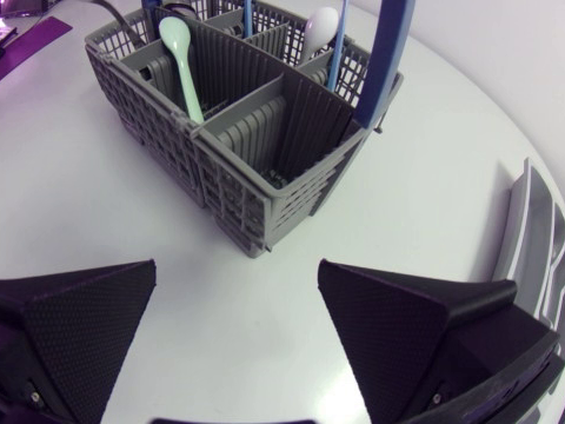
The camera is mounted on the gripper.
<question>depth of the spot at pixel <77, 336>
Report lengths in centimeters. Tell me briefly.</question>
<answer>Depth: 4.2 centimeters.</answer>
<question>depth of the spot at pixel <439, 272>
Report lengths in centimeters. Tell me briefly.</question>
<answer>Depth: 23.8 centimeters.</answer>
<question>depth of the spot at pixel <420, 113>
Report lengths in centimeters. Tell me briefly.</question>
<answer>Depth: 34.1 centimeters.</answer>
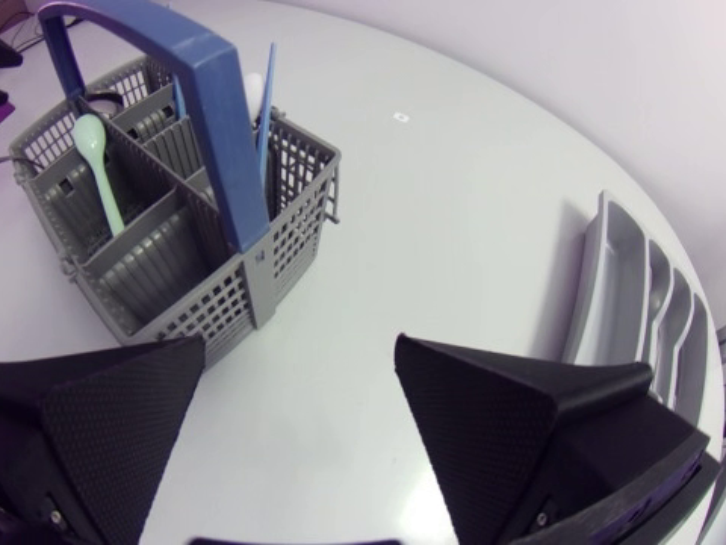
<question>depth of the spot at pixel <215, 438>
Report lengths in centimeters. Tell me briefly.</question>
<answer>Depth: 20.5 centimeters.</answer>
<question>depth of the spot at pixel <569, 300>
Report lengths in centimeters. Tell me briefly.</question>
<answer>Depth: 32.3 centimeters.</answer>
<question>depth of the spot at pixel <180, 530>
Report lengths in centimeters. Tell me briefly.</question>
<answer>Depth: 16.5 centimeters.</answer>
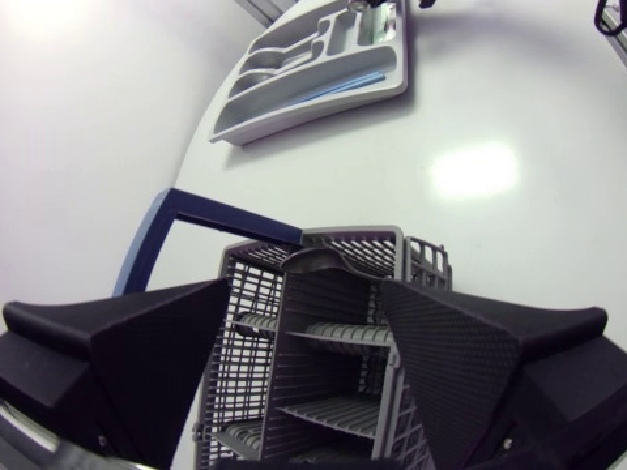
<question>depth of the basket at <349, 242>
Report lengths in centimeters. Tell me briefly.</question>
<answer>Depth: 17.9 centimeters.</answer>
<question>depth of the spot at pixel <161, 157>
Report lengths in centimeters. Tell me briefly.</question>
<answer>Depth: 67.1 centimeters.</answer>
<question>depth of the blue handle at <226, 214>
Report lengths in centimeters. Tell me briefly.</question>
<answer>Depth: 14.4 centimeters.</answer>
